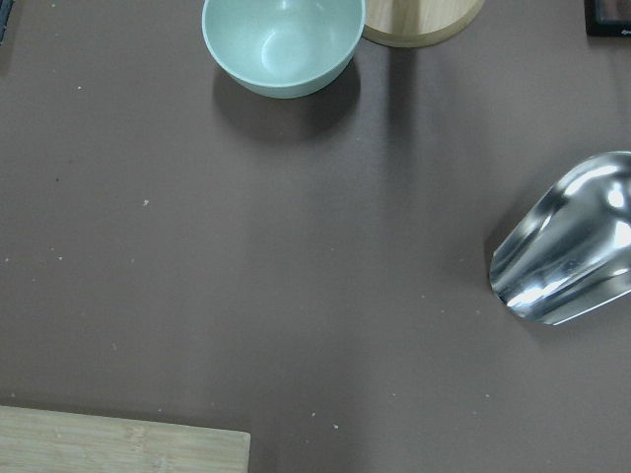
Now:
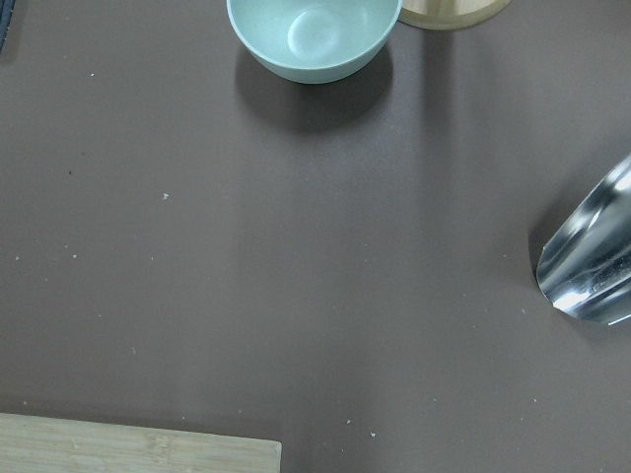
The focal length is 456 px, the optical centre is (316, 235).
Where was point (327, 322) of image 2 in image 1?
[295, 321]
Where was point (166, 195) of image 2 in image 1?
[146, 202]
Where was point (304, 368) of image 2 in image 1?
[272, 364]
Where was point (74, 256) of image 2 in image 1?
[60, 258]
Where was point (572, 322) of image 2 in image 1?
[522, 323]
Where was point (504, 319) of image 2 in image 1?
[459, 319]
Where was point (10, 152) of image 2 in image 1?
[2, 161]
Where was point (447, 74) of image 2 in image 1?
[410, 89]
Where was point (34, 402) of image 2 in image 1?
[21, 395]
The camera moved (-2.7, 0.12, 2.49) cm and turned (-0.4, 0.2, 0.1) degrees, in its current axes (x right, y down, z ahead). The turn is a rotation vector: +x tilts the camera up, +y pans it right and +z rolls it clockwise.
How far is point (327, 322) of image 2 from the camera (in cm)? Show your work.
Same point in image 1: (295, 321)
Lens distortion: small
With the camera's turn undone = (295, 321) rotated by (0.4, -0.2, -0.1) degrees = (294, 318)
Disparity in x = 294 - 327 = -33 px
Pixels from centre = 294 - 316 = -22 px
Depth = (focal length × move right - pixels from centre × move ahead) / disparity = (456 × (-2.7) - (-22) × 2.49) / (-33) = (-1231.2 - (-54.78)) / (-33) = -1176.42 / (-33) = 35.6 cm
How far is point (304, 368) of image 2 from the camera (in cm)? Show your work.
Same point in image 1: (272, 364)
Lens distortion: small
With the camera's turn undone = (272, 364) rotated by (0.4, -0.2, -0.1) degrees = (271, 361)
Disparity in x = 271 - 304 = -33 px
Pixels from centre = 271 - 316 = -45 px
Depth = (focal length × move right - pixels from centre × move ahead) / disparity = (456 × (-2.7) - (-45) × 2.49) / (-33) = (-1231.2 - (-112.05)) / (-33) = -1119.15 / (-33) = 33.9 cm
